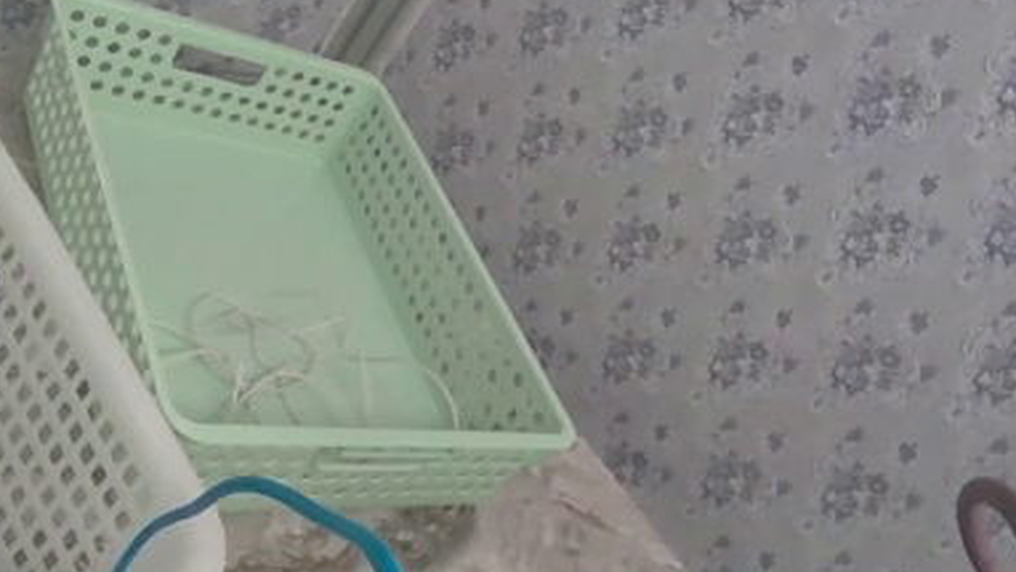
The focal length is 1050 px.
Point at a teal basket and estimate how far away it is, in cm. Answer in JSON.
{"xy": [224, 171], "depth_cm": 72.8}
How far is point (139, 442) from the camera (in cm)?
39.4
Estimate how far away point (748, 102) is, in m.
0.72
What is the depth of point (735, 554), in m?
0.76
